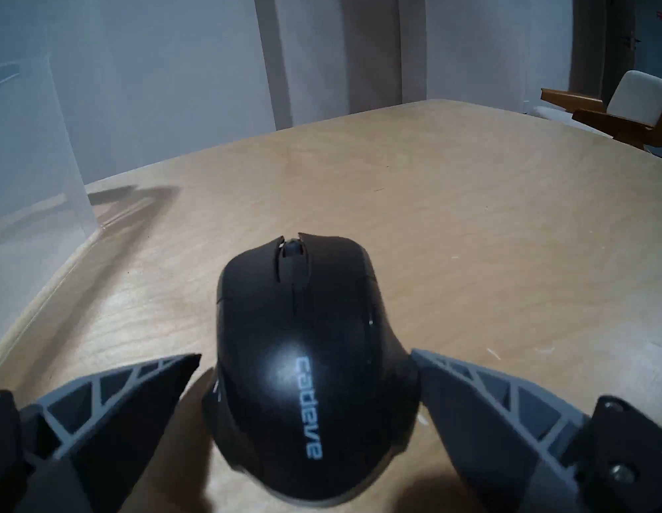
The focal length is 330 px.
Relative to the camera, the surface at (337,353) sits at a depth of 8.3 centimetres.
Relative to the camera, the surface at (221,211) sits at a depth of 25.0 centimetres.
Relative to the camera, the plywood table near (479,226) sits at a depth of 20.1 centimetres.
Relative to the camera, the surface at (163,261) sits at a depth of 19.8 centimetres.
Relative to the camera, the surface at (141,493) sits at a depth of 8.6 centimetres.
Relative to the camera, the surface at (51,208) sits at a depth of 18.5 centimetres.
